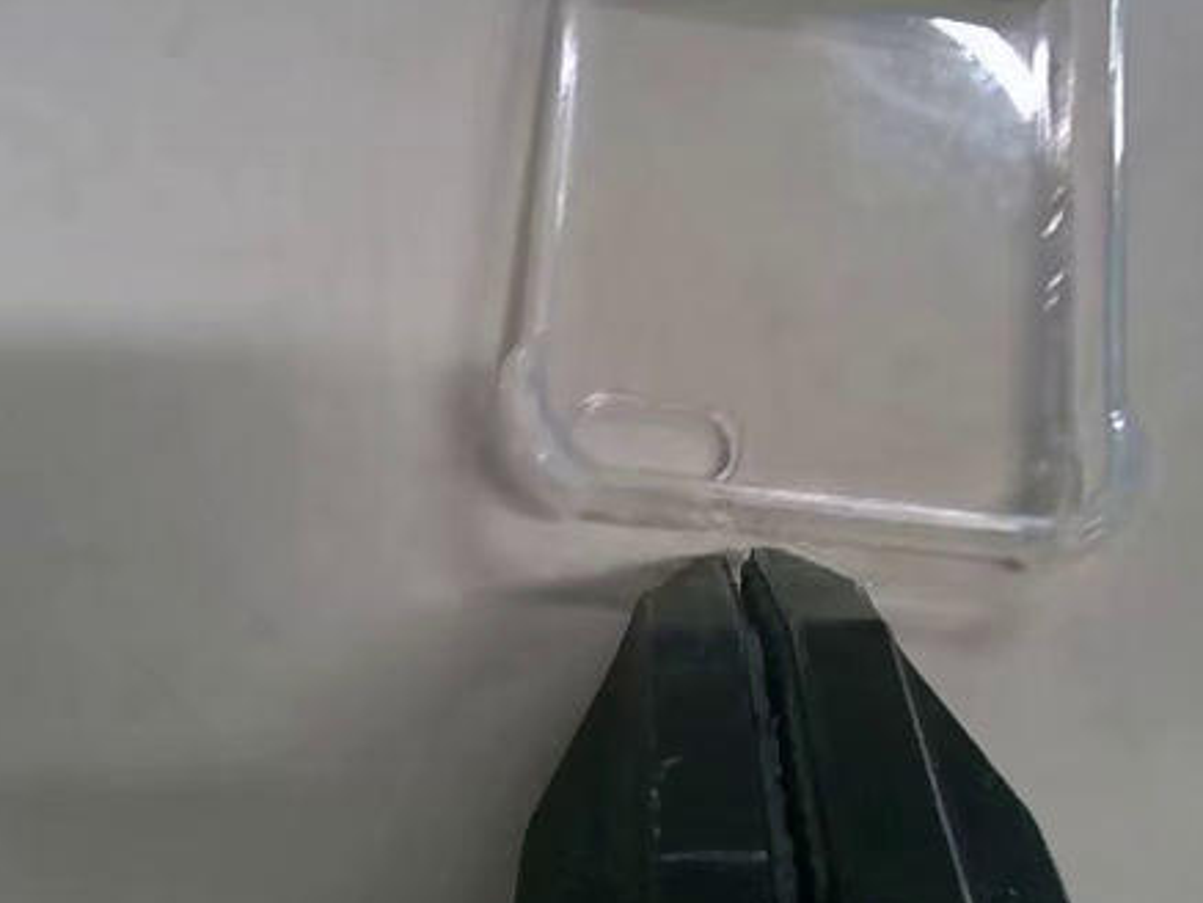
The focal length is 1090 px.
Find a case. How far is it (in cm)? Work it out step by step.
Pixel: (818, 282)
Edges: (528, 207), (1122, 239)
Size in pixels = √((1122 - 528)² + (239 - 207)²) = 595 px
True size ≈ 6.0 cm
Depth = focal length × true size / size in pixels = 1090 × 6.0 / 595 = 11.0 cm
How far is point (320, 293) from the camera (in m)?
0.101
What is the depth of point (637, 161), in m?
0.106
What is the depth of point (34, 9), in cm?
10.5
